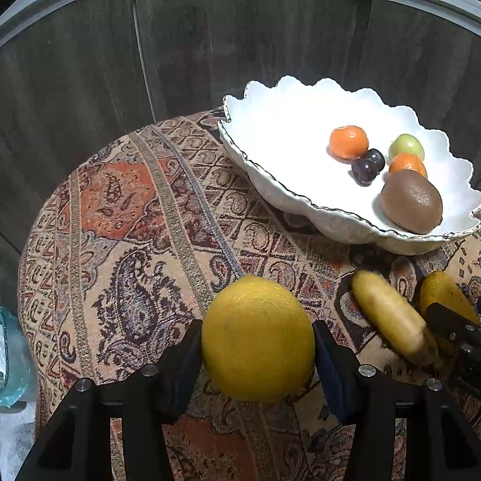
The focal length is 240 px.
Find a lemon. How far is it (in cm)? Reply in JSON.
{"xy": [257, 340], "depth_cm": 8.8}
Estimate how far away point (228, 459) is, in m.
0.110
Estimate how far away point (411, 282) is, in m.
0.178
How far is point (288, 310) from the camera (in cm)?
9.7
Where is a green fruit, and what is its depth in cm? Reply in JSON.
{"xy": [406, 142], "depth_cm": 21.2}
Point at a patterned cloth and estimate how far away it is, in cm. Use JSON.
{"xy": [132, 248], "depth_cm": 18.5}
